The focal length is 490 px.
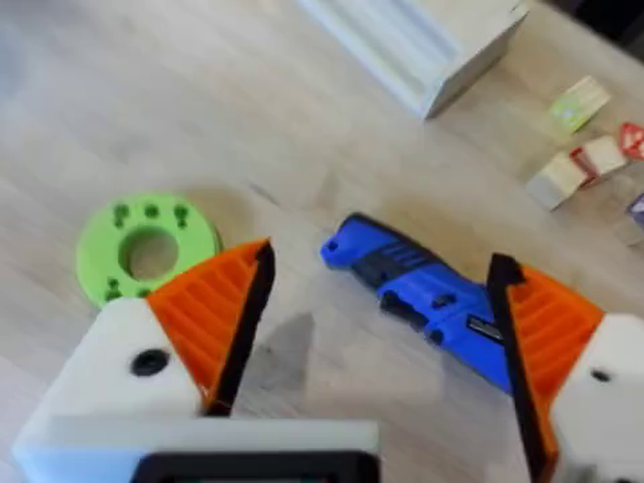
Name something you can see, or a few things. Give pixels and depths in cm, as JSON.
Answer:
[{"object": "screwdriver", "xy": [425, 298], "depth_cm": 32.3}, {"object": "disc", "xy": [144, 244], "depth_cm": 35.7}]

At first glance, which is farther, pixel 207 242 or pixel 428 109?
pixel 428 109

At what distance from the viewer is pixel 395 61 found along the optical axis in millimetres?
409

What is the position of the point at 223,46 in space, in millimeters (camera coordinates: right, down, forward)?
(-80, -160, 410)

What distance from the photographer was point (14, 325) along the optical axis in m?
0.339

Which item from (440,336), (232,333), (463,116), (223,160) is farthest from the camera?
(463,116)

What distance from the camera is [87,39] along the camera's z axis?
40.0 cm

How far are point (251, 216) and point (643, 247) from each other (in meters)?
0.325

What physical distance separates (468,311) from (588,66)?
0.289 metres

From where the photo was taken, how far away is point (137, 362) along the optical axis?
15.7 cm

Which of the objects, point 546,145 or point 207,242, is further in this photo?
point 546,145

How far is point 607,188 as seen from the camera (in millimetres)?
405

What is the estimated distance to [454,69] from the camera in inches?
14.16

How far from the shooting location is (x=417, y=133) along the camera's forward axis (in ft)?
1.324

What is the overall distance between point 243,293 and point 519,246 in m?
0.276

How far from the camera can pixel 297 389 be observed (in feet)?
1.114

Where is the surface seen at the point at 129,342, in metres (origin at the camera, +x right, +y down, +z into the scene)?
(-0.060, 0.032, 0.162)

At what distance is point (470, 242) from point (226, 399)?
26.8 centimetres
